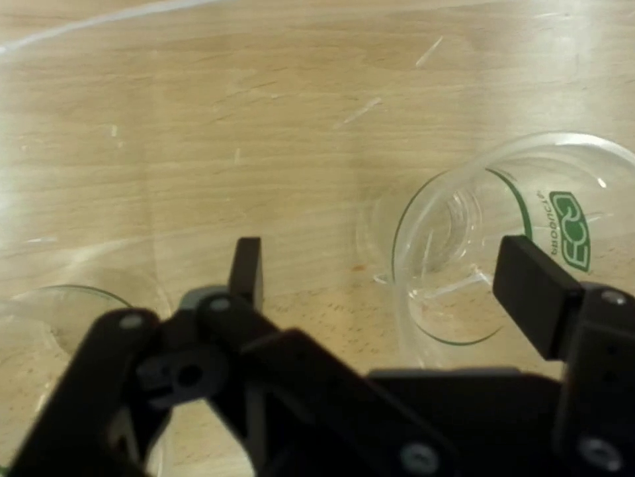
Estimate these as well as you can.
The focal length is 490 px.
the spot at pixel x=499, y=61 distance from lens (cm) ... 24.1
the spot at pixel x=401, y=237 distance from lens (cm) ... 25.3
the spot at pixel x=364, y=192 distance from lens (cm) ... 24.5
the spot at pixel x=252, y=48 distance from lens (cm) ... 22.2
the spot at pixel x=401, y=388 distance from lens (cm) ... 8.8
